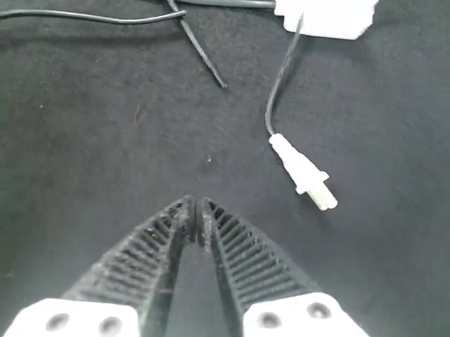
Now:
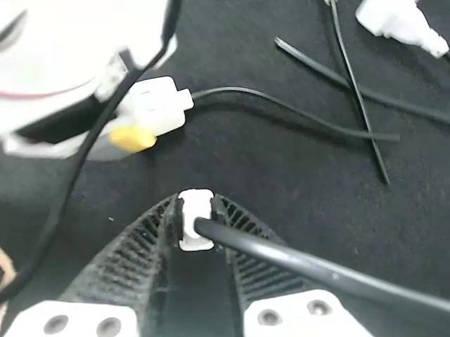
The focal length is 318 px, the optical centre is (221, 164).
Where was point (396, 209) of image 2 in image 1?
[237, 107]
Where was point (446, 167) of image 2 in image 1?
[276, 51]
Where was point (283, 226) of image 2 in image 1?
[132, 158]
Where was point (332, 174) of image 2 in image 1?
[167, 92]
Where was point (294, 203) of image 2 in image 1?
[137, 132]
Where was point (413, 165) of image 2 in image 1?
[243, 59]
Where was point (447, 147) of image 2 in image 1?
[273, 31]
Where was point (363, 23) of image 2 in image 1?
out of view
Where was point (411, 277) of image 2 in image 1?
[265, 165]
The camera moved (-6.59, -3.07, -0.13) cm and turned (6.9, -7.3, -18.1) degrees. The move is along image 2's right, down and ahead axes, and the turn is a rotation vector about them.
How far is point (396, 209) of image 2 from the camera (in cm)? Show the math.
Same point in image 1: (237, 107)
Lens distortion: small
Corrected for the turn = (237, 107) rotated by (-6.9, 7.3, 18.1) degrees = (288, 159)
Disparity in x = 288 - 396 = -108 px
Pixels from centre = 288 - 221 = 67 px
Depth = (focal length * move right - pixels from centre * move ahead) / disparity = (318 * (-6.59) - 67 * (-0.13)) / (-108) = (-2095.62 - (-8.71)) / (-108) = -2086.91 / (-108) = 19.3 cm
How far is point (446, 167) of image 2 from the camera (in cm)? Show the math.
Same point in image 1: (276, 51)
Lens distortion: small
Corrected for the turn = (276, 51) rotated by (-6.9, 7.3, 18.1) degrees = (343, 118)
Disparity in x = 343 - 446 = -103 px
Pixels from centre = 343 - 221 = 122 px
Depth = (focal length * move right - pixels from centre * move ahead) / disparity = (318 * (-6.59) - 122 * (-0.13)) / (-103) = (-2095.62 - (-15.86)) / (-103) = -2079.76 / (-103) = 20.2 cm
